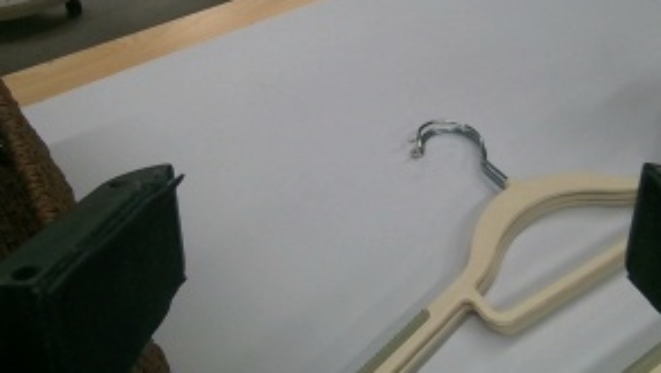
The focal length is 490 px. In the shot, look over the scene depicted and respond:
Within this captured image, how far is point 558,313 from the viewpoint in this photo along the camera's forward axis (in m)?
0.26

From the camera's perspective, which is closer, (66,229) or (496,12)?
(66,229)

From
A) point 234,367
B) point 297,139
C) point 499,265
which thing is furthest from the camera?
point 297,139

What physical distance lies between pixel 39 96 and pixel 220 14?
20.1 centimetres

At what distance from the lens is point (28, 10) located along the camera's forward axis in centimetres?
160.2

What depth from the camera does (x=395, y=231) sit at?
1.004 feet

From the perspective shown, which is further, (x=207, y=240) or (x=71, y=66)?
(x=71, y=66)

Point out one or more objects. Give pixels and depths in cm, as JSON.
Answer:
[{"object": "hook", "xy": [474, 136], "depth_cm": 36.2}]

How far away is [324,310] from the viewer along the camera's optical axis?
0.27 m

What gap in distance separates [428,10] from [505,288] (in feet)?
1.08

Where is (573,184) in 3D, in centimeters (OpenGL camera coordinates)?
(16.0, 0.1, -31.6)

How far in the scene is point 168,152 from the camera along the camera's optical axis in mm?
359

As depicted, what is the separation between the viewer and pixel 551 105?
0.39 meters

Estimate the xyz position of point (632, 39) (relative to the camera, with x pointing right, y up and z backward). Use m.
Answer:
(0.294, 0.142, -0.452)

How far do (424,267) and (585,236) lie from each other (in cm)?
10.5

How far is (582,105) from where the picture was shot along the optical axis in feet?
1.27

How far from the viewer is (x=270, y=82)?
1.366ft

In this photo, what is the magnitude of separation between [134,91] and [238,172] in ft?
0.46
